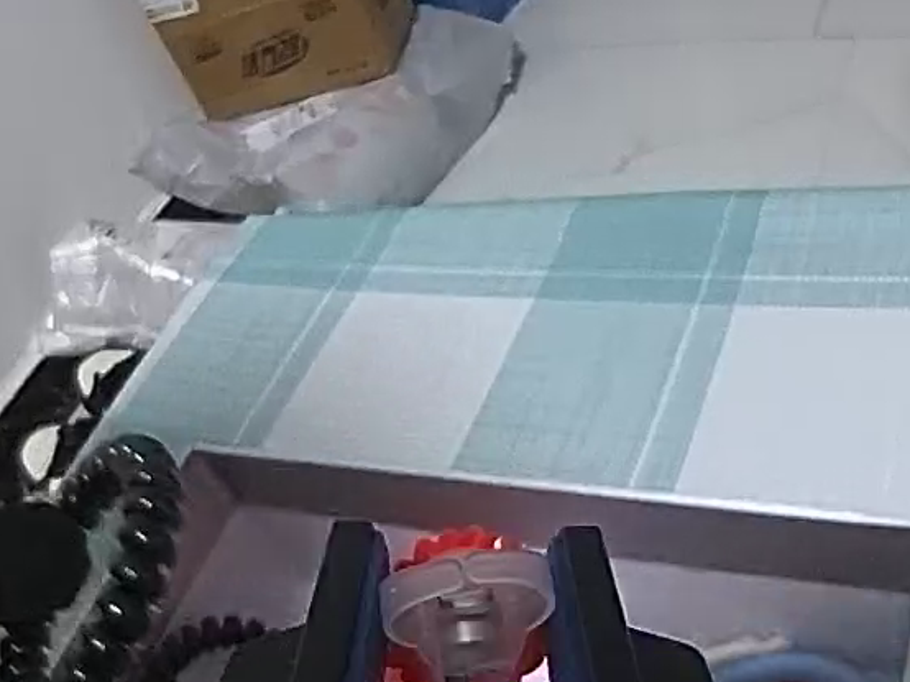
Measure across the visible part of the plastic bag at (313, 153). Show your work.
True size ≈ 43.3 cm
Edges: (200, 205), (518, 60)
Size in pixels = √((518 − 200)² + (205 − 60)²) = 349 px
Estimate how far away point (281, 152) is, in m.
1.128
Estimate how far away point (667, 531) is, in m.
0.194
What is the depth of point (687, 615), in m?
0.211
